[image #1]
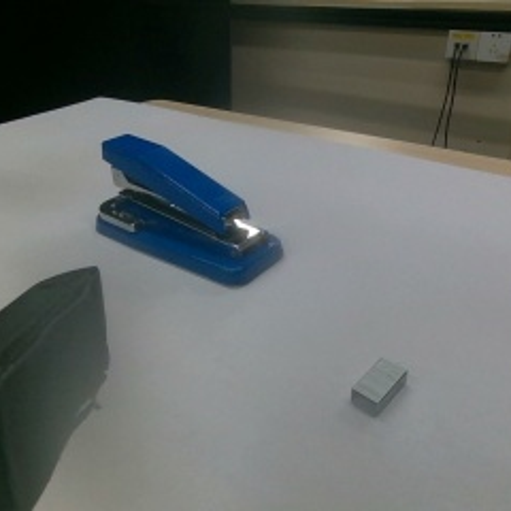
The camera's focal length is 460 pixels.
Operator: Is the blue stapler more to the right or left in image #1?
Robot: left
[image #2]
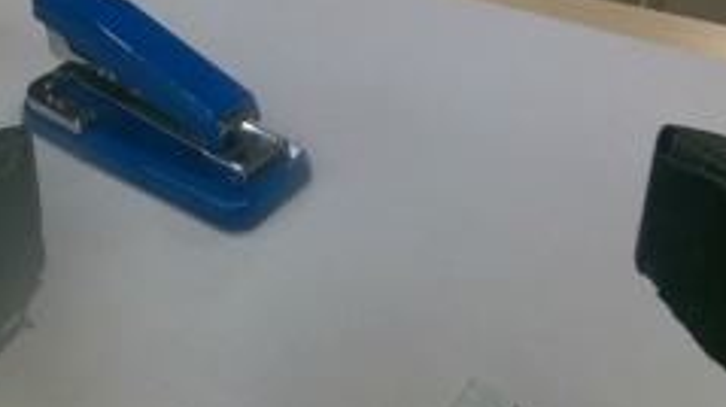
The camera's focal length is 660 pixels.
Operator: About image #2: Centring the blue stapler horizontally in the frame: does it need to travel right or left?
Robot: right
